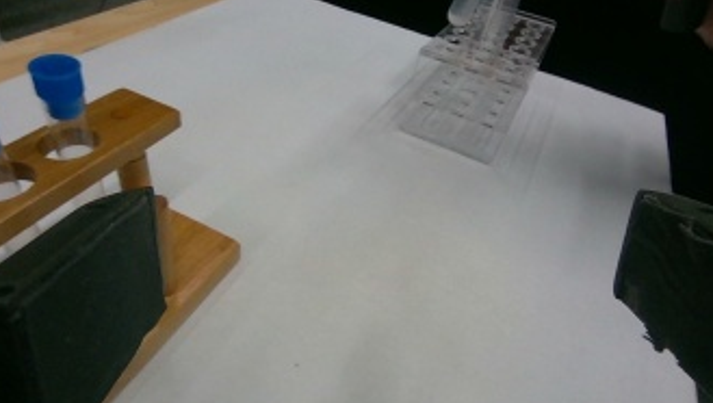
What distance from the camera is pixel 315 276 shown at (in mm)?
264

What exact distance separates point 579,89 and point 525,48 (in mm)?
159

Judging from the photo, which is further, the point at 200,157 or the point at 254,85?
the point at 254,85

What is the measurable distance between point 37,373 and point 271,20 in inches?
20.47

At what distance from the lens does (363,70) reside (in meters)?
0.468

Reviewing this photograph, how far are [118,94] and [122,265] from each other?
0.558ft

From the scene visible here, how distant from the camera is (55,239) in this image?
0.224ft

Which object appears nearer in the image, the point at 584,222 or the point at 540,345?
the point at 540,345

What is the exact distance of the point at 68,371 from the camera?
64mm

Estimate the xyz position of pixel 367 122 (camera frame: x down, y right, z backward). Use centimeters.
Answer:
(-6.6, 0.9, -39.4)

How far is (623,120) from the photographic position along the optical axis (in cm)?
47.3

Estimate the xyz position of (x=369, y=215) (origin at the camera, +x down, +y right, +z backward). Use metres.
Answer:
(0.009, 0.008, -0.309)

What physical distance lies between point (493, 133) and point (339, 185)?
0.517ft

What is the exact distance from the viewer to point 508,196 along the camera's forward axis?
1.147 feet

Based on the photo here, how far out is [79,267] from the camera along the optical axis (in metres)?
0.065

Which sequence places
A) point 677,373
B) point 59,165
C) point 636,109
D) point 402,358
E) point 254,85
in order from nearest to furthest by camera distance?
1. point 59,165
2. point 402,358
3. point 677,373
4. point 254,85
5. point 636,109

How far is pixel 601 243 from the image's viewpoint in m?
0.326

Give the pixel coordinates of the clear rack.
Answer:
[475,92]
